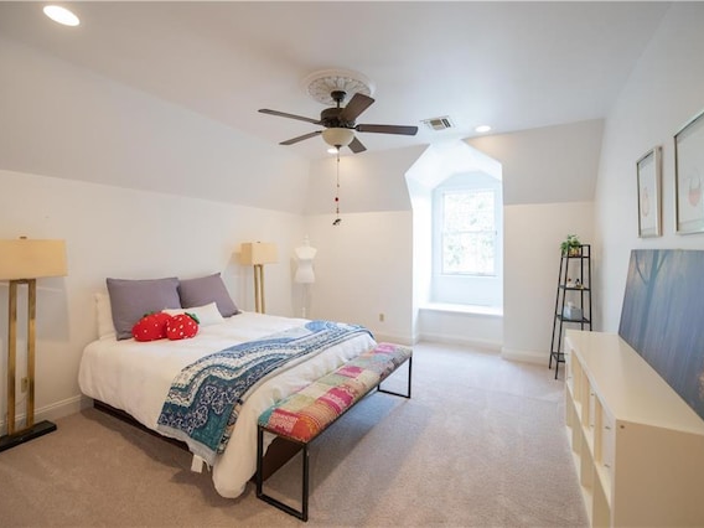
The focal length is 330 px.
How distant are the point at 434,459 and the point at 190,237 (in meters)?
3.31

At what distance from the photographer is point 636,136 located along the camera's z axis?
228 centimetres

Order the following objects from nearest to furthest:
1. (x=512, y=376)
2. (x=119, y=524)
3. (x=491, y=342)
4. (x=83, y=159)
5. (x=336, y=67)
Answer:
(x=119, y=524)
(x=336, y=67)
(x=83, y=159)
(x=512, y=376)
(x=491, y=342)

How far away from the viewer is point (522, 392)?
10.3ft

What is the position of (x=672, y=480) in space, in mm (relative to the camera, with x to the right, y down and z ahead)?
(1140, 769, 1125)

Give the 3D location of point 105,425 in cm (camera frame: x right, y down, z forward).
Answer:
(-190, 125, 270)

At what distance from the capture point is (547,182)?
12.2ft

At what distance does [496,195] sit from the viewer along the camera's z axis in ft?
16.2

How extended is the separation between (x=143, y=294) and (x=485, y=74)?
11.1ft

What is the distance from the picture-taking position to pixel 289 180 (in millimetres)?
4754

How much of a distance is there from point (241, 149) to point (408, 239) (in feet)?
7.96

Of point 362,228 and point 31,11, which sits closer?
point 31,11

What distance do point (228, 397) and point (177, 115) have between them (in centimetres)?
260

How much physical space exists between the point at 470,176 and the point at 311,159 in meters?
2.43

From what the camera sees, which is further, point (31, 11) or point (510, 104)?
point (510, 104)

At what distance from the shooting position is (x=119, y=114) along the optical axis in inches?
112

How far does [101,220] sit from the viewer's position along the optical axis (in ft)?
10.2

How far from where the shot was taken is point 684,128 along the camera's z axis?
158 centimetres

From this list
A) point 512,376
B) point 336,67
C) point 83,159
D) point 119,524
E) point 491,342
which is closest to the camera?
point 119,524

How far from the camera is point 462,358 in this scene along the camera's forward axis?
4125 mm

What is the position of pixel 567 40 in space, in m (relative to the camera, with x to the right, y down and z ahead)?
(1.33, -1.38, 1.98)

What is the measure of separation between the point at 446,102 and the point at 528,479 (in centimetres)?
286

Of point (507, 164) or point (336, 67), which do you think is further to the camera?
point (507, 164)
